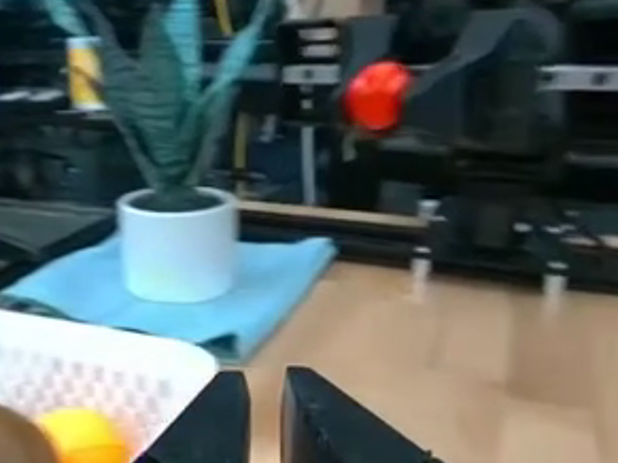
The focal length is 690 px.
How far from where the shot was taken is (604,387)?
446 mm

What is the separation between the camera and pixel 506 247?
61.8cm

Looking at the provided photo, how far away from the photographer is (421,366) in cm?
46.0

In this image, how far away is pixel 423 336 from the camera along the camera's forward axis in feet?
1.651

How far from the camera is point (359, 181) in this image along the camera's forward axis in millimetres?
981

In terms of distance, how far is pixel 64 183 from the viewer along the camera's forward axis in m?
3.666

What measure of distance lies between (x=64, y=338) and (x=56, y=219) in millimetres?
3448

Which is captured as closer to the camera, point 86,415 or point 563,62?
point 86,415

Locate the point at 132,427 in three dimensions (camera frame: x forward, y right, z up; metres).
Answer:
(0.291, -0.078, -0.087)

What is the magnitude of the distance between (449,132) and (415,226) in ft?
1.278

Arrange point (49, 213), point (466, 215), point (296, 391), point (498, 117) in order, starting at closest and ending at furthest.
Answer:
point (296, 391), point (498, 117), point (466, 215), point (49, 213)

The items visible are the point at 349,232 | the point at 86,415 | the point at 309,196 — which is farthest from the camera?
the point at 309,196

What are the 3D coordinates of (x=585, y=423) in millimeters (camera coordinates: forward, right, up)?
(403, 153, -108)

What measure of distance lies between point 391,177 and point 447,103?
676 millimetres

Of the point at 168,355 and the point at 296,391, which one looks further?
the point at 168,355

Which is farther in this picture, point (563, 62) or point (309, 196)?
point (309, 196)

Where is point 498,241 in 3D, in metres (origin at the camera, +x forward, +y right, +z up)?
(0.616, 0.158, -0.010)

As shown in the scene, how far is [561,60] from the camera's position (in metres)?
0.339

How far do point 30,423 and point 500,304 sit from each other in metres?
0.419

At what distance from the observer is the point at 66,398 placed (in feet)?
0.982

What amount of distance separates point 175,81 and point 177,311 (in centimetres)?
17.0

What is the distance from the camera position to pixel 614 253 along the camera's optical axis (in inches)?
24.11

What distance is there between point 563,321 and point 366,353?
0.165 metres
